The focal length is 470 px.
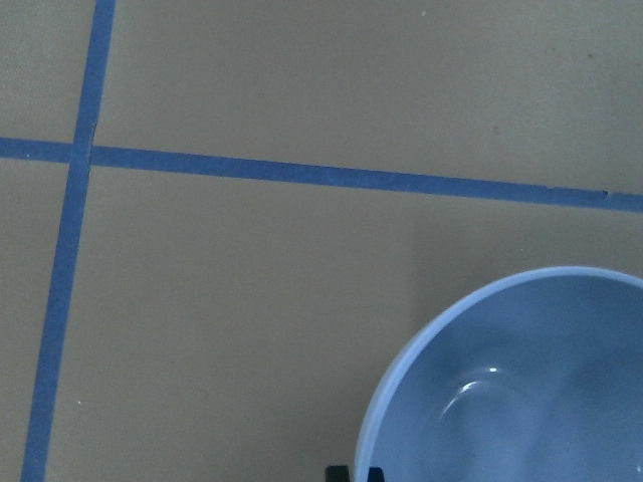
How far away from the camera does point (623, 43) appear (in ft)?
0.844

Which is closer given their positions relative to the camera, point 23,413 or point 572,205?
point 23,413

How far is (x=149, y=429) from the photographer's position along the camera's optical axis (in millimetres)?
211

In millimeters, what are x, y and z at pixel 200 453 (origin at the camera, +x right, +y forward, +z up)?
(-55, 211, -96)

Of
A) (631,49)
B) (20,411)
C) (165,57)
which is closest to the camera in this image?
(20,411)

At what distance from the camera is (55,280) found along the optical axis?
0.217 meters

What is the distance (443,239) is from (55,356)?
0.191 m

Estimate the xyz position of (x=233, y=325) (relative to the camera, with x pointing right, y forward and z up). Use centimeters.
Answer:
(-4.2, 22.0, -3.9)

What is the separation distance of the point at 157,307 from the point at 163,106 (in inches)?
3.90

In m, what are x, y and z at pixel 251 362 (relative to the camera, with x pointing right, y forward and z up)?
(-0.033, 0.219, -0.056)

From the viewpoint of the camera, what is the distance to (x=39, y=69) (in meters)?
0.230

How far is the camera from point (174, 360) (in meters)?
0.216

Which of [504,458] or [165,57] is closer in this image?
[504,458]

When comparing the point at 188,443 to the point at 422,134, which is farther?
the point at 422,134

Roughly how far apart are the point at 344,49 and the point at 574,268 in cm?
15.4

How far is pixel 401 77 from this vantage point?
0.244 metres

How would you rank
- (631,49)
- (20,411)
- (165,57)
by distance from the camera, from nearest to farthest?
(20,411) < (165,57) < (631,49)

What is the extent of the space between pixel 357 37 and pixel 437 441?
0.203 metres

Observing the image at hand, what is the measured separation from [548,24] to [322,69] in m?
0.129

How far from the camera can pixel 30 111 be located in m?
0.227

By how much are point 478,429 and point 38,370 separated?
20.1 centimetres

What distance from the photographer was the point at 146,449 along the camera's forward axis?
0.210 meters

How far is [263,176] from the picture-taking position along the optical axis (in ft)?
0.759
